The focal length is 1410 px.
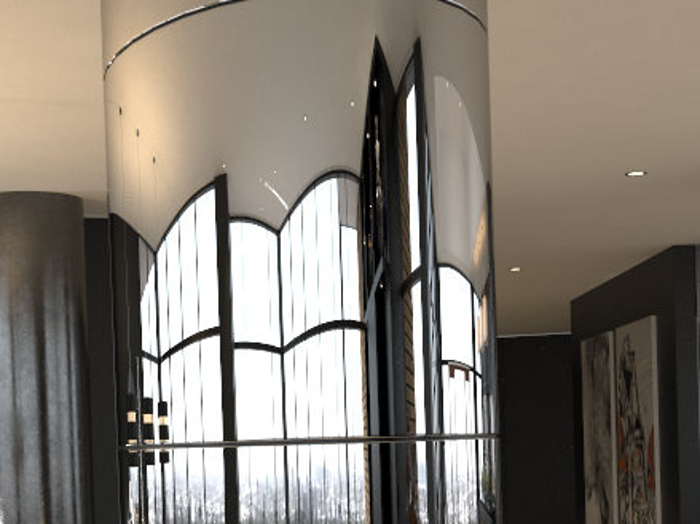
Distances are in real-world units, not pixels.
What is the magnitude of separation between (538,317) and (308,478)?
1346 cm

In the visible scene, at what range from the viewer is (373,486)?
1836mm

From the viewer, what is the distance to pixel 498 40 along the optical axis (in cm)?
462

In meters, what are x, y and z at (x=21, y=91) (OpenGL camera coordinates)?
(-1.14, 0.58, -5.01)

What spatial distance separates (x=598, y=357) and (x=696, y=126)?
6082 millimetres

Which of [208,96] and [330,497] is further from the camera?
[208,96]

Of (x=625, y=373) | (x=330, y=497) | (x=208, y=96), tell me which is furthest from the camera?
(x=625, y=373)

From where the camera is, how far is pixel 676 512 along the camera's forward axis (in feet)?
31.1

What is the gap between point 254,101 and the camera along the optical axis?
192 centimetres

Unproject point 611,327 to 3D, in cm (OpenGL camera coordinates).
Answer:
(212, -54, -1154)

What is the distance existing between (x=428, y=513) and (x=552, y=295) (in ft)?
36.3

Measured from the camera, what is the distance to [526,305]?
13631 mm

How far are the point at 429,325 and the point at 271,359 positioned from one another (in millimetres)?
217

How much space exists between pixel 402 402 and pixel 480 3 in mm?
611

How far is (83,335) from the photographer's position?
6976 millimetres

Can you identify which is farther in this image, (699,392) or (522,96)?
(699,392)

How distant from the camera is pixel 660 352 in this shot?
9.95 metres

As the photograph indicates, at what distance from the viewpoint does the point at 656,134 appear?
6.12 m

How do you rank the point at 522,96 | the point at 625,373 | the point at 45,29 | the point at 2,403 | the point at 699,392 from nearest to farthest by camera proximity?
the point at 45,29
the point at 522,96
the point at 2,403
the point at 699,392
the point at 625,373

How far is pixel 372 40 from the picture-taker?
1915 millimetres

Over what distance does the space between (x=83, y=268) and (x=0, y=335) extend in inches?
21.7

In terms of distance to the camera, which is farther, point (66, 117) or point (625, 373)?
point (625, 373)

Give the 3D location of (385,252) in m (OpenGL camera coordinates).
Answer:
(0.05, 0.01, -1.88)
